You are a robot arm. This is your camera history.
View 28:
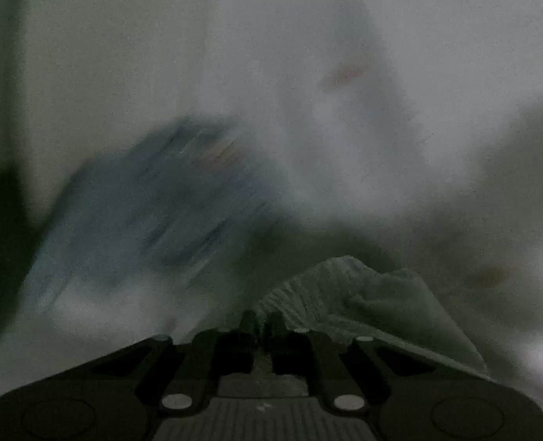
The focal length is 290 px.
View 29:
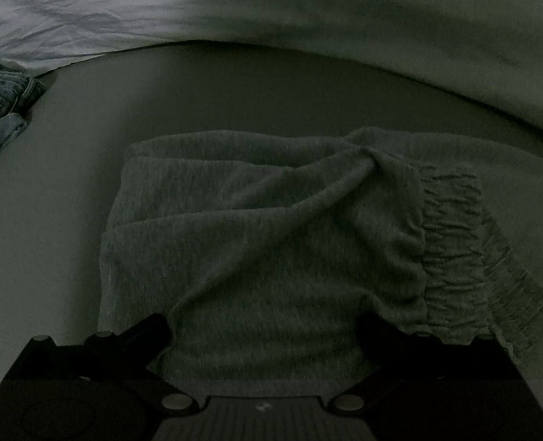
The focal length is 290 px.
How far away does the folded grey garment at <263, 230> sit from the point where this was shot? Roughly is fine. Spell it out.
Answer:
five inches
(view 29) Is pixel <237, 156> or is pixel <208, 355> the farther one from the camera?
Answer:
pixel <237, 156>
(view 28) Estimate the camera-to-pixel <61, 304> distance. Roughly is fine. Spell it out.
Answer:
eleven inches
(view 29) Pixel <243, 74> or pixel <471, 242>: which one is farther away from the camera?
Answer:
pixel <243, 74>
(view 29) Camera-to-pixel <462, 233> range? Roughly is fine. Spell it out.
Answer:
six inches
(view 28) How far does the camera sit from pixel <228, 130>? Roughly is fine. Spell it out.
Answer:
twenty-one inches
